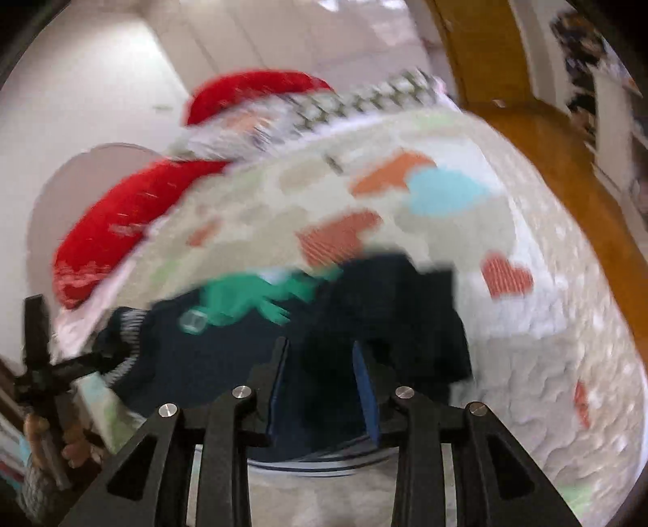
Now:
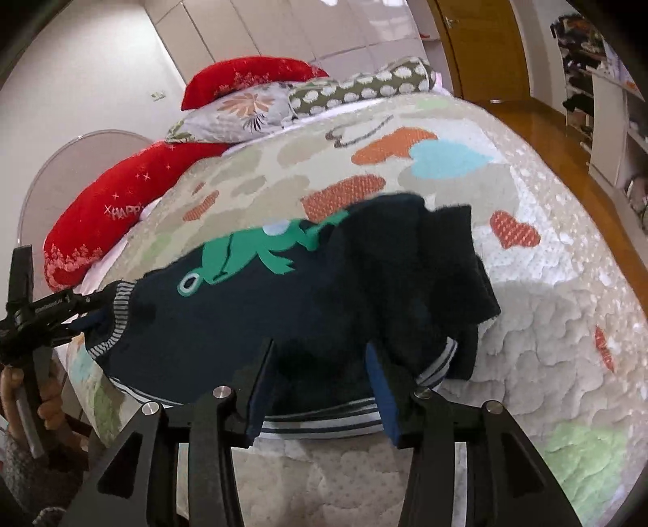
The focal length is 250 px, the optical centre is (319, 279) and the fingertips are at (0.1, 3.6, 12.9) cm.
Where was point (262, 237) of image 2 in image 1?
[261, 285]
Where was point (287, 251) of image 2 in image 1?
[285, 302]
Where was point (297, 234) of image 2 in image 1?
[292, 285]
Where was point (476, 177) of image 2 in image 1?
[474, 213]
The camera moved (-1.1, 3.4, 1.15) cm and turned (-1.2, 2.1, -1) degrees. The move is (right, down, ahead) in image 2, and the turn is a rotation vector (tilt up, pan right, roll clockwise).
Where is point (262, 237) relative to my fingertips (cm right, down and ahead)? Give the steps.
In image 1: (261, 285)
Lens distortion: small
Without the rotation = (261, 285) rotated by (1.2, -2.1, 1) degrees = (251, 279)
Shift in y = 279 − 237 = 42 px
Pixels from centre = 279 − 279 = 0 px
Depth = (focal length × move down − pixels from centre × move ahead) / shift = (250 × 3.4 − 0 × 1.15) / 42 = (850 − 0) / 42 = 850 / 42 = 20.2 cm
Right of the camera ≈ -4.8 cm
Down from the camera ≈ -3.5 cm
From the fingertips = (right, down, depth) − fingertips = (-4.8, -3.5, 20.2) − (0.1, 3.6, 12.9) = (-4.9, -7.1, 7.3) cm
Between the fingers? no
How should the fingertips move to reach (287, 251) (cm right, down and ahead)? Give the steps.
In image 1: (285, 302)
Lens distortion: small
Without the rotation = (285, 302) rotated by (1.2, -2.1, 1) degrees = (275, 296)
Shift in y = 296 − 251 = 45 px
Pixels from centre = 296 − 279 = 17 px
Depth = (focal length × move down − pixels from centre × move ahead) / shift = (250 × 3.4 − 17 × 1.15) / 45 = (850 − 19.55) / 45 = 830.45 / 45 = 18.5 cm
Right of the camera = (x − centre x) × depth / focal length = (287 − 319) × 18.5 / 250 = -2.4 cm
Down from the camera = (y − centre y) × depth / focal length = (251 − 279) × 18.5 / 250 = -2.1 cm
From the fingertips = (right, down, depth) − fingertips = (-2.4, -2.1, 18.5) − (0.1, 3.6, 12.9) = (-2.5, -5.7, 5.6) cm
Between the fingers? no
